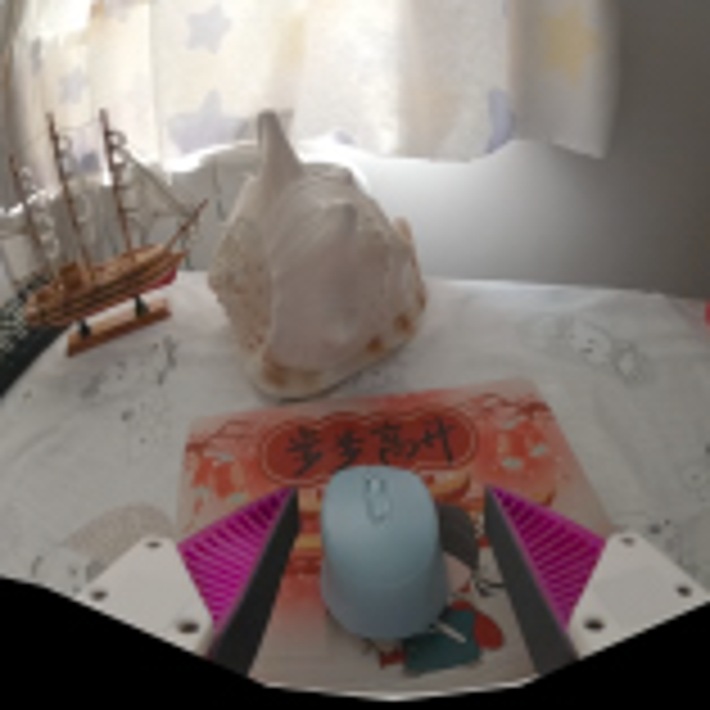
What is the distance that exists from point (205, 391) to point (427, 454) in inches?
6.85

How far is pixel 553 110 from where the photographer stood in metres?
0.420

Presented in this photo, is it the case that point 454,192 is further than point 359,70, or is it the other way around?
point 454,192

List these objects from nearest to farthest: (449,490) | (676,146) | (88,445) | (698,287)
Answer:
(449,490) → (88,445) → (676,146) → (698,287)

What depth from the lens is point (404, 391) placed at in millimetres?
289

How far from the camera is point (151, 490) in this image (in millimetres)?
227

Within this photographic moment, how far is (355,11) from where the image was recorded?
0.337m

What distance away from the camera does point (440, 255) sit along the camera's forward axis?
631 mm

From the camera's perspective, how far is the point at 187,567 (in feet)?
0.300

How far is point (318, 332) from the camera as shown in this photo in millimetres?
266

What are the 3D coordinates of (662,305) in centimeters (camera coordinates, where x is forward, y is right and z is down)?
(35.7, 35.7, -5.6)

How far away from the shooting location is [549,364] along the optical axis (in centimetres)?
30.4

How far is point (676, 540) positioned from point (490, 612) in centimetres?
13.7

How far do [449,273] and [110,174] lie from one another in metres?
0.537

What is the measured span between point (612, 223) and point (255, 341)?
23.37 inches

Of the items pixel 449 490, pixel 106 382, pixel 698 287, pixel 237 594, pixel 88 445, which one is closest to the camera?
pixel 237 594

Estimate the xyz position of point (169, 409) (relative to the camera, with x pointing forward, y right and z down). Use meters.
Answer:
(0.281, -0.144, 0.042)

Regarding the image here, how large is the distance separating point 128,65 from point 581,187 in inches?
29.77

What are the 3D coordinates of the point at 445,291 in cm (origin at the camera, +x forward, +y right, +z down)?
(39.3, 9.2, -6.5)

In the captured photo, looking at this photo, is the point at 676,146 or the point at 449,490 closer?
the point at 449,490

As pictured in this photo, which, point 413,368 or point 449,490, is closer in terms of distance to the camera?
point 449,490

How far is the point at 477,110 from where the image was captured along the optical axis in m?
0.367

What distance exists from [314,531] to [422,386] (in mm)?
136
